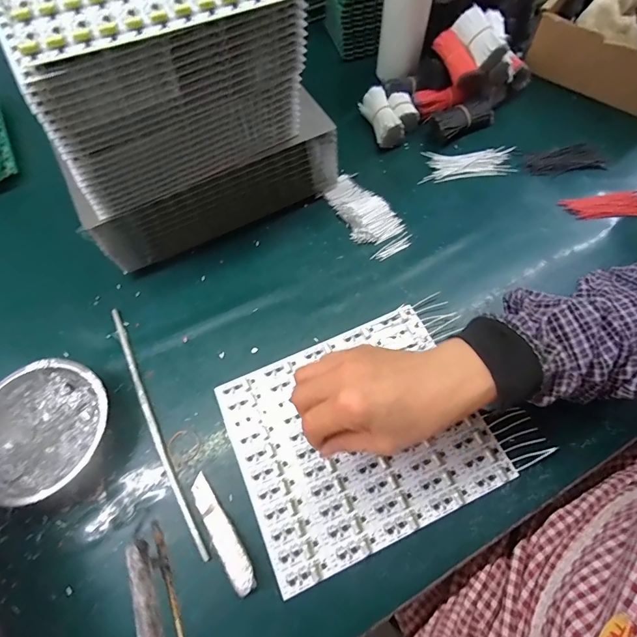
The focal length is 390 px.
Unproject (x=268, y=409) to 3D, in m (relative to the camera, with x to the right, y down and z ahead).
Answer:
(-0.050, 0.092, 0.393)

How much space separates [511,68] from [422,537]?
23.61 inches

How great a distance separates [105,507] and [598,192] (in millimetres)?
668

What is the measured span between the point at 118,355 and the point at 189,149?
0.231m

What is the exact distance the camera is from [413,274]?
460mm

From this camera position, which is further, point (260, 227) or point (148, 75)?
point (260, 227)

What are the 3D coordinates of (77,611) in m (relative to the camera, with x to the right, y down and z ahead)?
(-0.202, 0.246, 0.327)

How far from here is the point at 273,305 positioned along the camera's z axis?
0.448m

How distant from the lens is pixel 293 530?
1.128 ft

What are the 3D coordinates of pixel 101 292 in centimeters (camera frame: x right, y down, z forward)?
(-26.0, -3.2, 46.5)

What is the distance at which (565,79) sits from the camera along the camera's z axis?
60.3 cm

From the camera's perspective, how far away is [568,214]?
0.489 m

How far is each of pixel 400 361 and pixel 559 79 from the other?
621 millimetres

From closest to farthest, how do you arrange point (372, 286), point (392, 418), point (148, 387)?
point (392, 418) < point (148, 387) < point (372, 286)

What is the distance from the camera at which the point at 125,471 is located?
37.3 centimetres

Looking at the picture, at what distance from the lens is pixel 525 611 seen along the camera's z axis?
35.6 centimetres

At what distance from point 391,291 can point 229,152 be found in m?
0.234

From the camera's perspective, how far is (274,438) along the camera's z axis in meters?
0.380

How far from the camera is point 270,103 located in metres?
0.396

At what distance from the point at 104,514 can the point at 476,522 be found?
0.336 meters

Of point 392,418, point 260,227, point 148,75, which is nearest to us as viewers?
point 392,418

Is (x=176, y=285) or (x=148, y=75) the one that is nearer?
(x=148, y=75)

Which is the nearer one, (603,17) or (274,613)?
(274,613)
